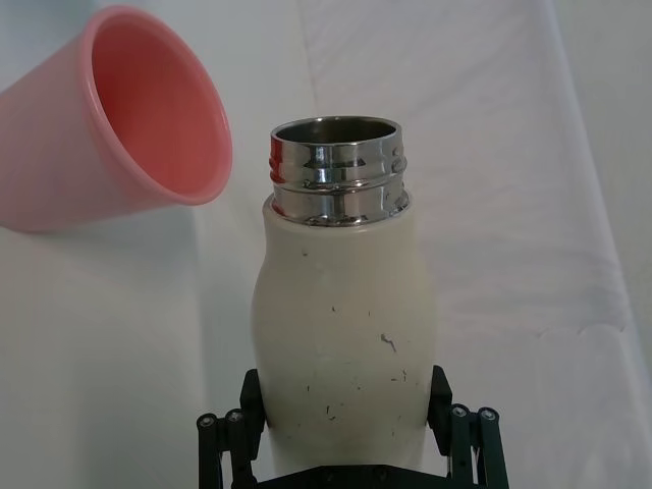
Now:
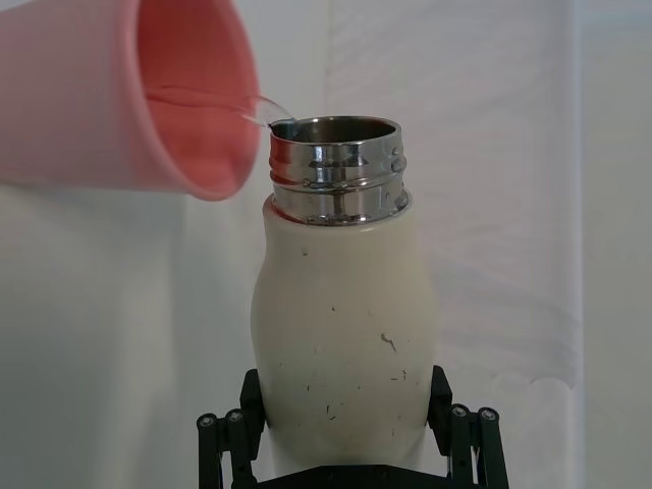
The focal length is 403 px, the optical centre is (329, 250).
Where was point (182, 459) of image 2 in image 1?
hidden
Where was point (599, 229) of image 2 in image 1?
[618, 166]
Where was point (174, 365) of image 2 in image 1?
[213, 368]
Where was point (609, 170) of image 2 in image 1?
[615, 104]
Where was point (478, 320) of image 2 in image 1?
[509, 282]
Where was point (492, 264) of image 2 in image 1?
[511, 224]
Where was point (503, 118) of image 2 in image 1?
[491, 79]
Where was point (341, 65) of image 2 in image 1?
[325, 69]
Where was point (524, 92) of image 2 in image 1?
[505, 49]
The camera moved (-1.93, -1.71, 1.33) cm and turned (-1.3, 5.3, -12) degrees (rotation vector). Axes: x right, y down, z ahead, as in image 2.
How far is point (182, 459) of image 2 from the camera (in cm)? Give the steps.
In image 1: hidden, so can't triangulate
Depth by eye ≈ 23.7 cm
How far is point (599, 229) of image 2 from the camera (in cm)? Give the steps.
In image 1: (618, 166)
Lens distortion: small
Without the rotation = (618, 166) rotated by (1.3, -5.3, 12) degrees = (577, 217)
Parallax in x = 577 − 599 = -22 px
Pixels from centre = 577 − 329 = 248 px
Depth = (focal length × move right − pixels from centre × move ahead) ÷ parallax = (403 × (-1.93) − 248 × 1.33) ÷ (-22) = (-777.79 − 329.84) ÷ (-22) = -1107.63 ÷ (-22) = 50.3 cm
